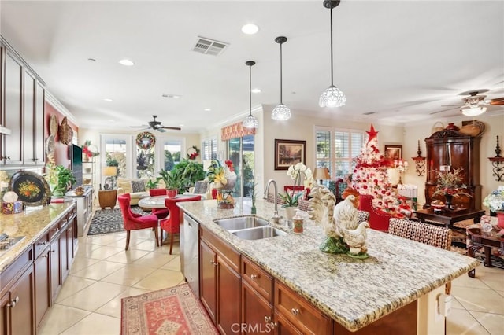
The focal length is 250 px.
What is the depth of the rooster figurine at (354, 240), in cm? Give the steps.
Opposite edges: (363, 221), (363, 258)
Real size ~ 21.1 cm
Apparent size = 258 - 221 = 37 px
Distance from the camera = focal length * real size / apparent size = 250 * 21.1 / 37 = 142.6 cm
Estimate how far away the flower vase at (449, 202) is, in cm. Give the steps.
Opposite edges: (447, 193), (451, 209)
Real size ~ 32.1 cm
Apparent size = sqrt((451 - 447)**2 + (209 - 193)**2) = 16 px
Distance from the camera = focal length * real size / apparent size = 250 * 32.1 / 16 = 501.6 cm
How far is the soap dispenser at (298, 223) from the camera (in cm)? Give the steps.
Opposite edges: (297, 209), (297, 233)
Real size ~ 18.4 cm
Apparent size = 233 - 209 = 24 px
Distance from the camera = focal length * real size / apparent size = 250 * 18.4 / 24 = 191.7 cm
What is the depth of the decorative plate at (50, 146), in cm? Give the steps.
Opposite edges: (50, 135), (50, 154)
Real size ~ 34.8 cm
Apparent size = 154 - 135 = 19 px
Distance from the camera = focal length * real size / apparent size = 250 * 34.8 / 19 = 457.9 cm
